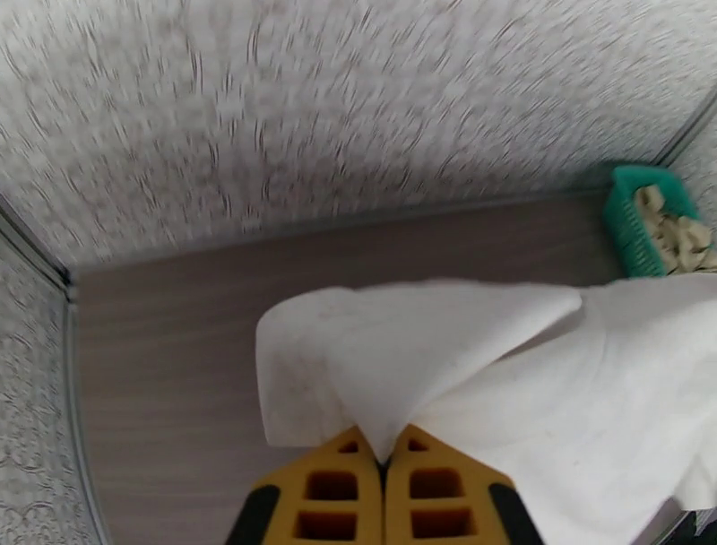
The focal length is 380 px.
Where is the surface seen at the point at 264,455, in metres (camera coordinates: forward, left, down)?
(0.382, 0.121, 0.219)

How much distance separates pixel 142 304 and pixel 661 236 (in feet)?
2.975

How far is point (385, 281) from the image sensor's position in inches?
20.20

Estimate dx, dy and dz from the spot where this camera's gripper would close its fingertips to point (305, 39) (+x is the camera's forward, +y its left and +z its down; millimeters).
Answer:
(187, 58, -243)

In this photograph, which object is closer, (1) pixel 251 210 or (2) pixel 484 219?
(1) pixel 251 210

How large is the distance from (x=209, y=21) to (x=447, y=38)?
0.221 metres

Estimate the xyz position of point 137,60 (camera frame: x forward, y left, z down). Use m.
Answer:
(0.230, 0.195, -0.172)

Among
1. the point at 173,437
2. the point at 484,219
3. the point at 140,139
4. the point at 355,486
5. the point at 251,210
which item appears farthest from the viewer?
the point at 484,219

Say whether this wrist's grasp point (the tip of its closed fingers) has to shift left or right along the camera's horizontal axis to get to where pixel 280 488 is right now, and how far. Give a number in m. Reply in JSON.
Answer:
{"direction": "left", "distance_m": 0.019}

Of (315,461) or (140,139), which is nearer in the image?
(315,461)

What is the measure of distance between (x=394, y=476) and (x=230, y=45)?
320mm

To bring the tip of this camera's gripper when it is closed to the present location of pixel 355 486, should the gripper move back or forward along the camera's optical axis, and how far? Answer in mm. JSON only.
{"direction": "back", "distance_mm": 21}

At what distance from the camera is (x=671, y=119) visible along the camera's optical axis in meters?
0.506

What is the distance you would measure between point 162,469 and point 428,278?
44.0 centimetres

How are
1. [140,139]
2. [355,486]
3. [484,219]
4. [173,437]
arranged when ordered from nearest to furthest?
[355,486], [140,139], [173,437], [484,219]

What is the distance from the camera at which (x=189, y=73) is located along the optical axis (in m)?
0.265

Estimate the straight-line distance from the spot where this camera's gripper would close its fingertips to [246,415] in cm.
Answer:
36.5

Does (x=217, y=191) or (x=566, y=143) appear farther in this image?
(x=566, y=143)

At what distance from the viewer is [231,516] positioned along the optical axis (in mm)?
337

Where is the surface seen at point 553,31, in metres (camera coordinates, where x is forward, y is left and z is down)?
(0.316, -0.204, -0.260)

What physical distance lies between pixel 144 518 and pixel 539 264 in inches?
27.12

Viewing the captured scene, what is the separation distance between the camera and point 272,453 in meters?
0.385

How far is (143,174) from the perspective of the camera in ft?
1.128

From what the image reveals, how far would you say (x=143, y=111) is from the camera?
279mm

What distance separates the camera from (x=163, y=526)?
1.011 ft

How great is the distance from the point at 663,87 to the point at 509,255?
16.77 inches

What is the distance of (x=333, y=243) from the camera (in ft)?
1.732
